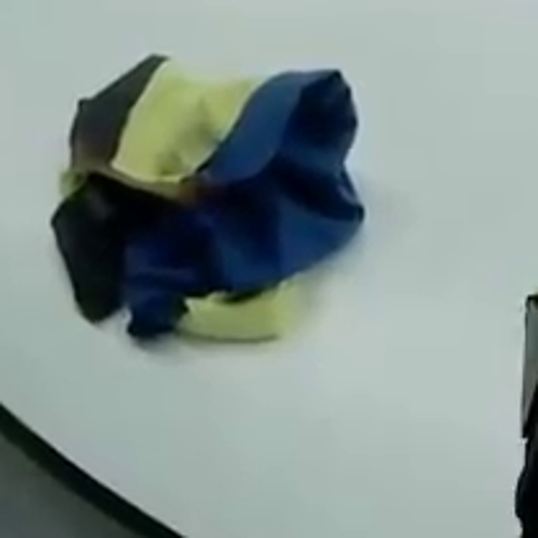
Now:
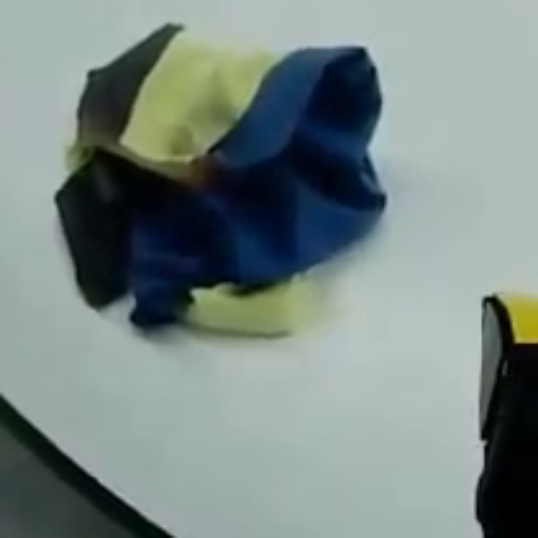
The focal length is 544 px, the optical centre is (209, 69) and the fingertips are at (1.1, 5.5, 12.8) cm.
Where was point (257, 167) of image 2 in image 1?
[241, 184]
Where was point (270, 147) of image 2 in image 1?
[253, 165]
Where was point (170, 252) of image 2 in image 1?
[163, 265]
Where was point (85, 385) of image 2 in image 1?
[85, 393]
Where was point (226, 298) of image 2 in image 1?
[218, 306]
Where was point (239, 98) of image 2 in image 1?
[223, 121]
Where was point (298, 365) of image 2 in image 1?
[288, 367]
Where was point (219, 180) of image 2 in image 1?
[206, 197]
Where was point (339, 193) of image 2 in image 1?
[320, 205]
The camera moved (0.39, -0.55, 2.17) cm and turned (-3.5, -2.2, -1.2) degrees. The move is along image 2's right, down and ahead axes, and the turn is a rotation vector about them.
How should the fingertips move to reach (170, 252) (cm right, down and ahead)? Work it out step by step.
In image 1: (163, 265)
Lens distortion: too large to triangulate
Estimated depth ≈ 28.5 cm
Right of the camera ≈ -2.1 cm
Down from the camera ≈ 10.0 cm
Offset = (right, down, depth) - fingertips = (-2.1, 10.0, 28.5) - (1.1, 5.5, 12.8) = (-3.2, 4.5, 15.7) cm
Between the fingers? no
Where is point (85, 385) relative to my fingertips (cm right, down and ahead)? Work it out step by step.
In image 1: (85, 393)
Lens distortion: too large to triangulate
Estimated depth ≈ 26.1 cm
Right of the camera ≈ -6.9 cm
Down from the camera ≈ 17.7 cm
Offset = (right, down, depth) - fingertips = (-6.9, 17.7, 26.1) - (1.1, 5.5, 12.8) = (-8.0, 12.2, 13.3) cm
Between the fingers? no
